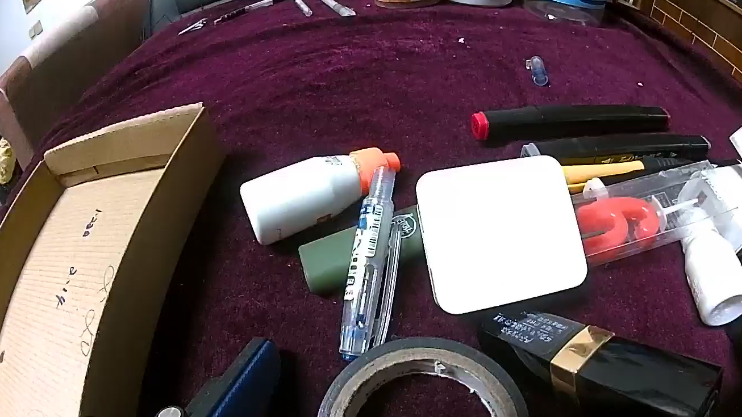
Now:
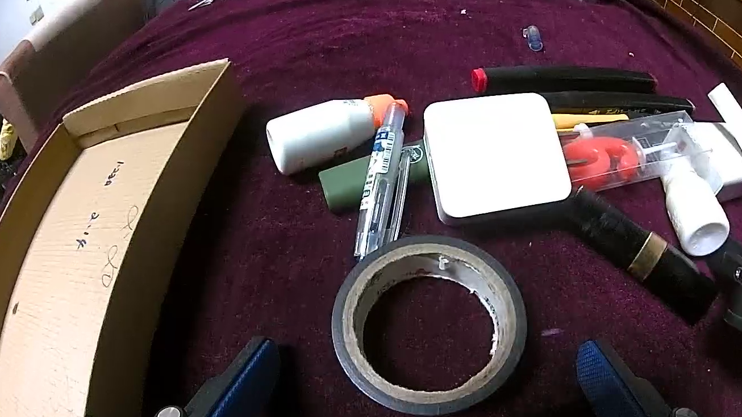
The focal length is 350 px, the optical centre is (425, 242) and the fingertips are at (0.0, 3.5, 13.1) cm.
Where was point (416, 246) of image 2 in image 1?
[408, 351]
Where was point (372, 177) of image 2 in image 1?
[358, 262]
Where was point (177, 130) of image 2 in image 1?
[152, 180]
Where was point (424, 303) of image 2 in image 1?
[418, 401]
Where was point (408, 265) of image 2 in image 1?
[400, 367]
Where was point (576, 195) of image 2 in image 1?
[592, 276]
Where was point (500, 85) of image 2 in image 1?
[503, 132]
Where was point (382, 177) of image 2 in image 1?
[368, 261]
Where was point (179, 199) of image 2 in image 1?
[154, 262]
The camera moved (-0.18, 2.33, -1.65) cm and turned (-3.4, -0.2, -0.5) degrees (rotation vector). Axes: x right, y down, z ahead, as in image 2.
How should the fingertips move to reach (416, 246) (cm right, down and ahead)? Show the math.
Same point in image 1: (408, 351)
Lens distortion: small
Without the rotation = (408, 351) rotated by (3.4, 0.2, 0.5) degrees = (409, 328)
Disparity in y = 328 − 246 = 82 px
Pixels from centre = 328 − 242 = 86 px
Depth = (focal length × move down − pixels from centre × move ahead) ÷ disparity = (350 × 2.33 − 86 × (-1.65)) ÷ 82 = (815.5 − (-141.9)) ÷ 82 = 957.4 ÷ 82 = 11.7 cm
Right of the camera = (x − centre x) × depth ÷ focal length = (416 − 425) × 11.7 ÷ 350 = -0.3 cm
Down from the camera = (y − centre y) × depth ÷ focal length = (246 − 242) × 11.7 ÷ 350 = 0.1 cm
Offset = (right, down, depth) − fingertips = (-0.3, 0.1, 11.7) − (0.0, 3.5, 13.1) = (-0.3, -3.4, -1.4) cm
Between the fingers? no
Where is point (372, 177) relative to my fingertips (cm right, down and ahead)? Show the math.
Same point in image 1: (358, 262)
Lens distortion: small
Without the rotation = (358, 262) rotated by (3.4, 0.2, 0.5) degrees = (359, 241)
Disparity in y = 241 − 177 = 64 px
Pixels from centre = 241 − 242 = -1 px
Depth = (focal length × move down − pixels from centre × move ahead) ÷ disparity = (350 × 2.33 − (-1) × (-1.65)) ÷ 64 = (815.5 − 1.65) ÷ 64 = 813.85 ÷ 64 = 12.7 cm
Right of the camera = (x − centre x) × depth ÷ focal length = (372 − 425) × 12.7 ÷ 350 = -1.9 cm
Down from the camera = (y − centre y) × depth ÷ focal length = (177 − 242) × 12.7 ÷ 350 = -2.4 cm
Offset = (right, down, depth) − fingertips = (-1.9, -2.4, 12.7) − (0.0, 3.5, 13.1) = (-1.9, -5.9, -0.4) cm
Between the fingers? no
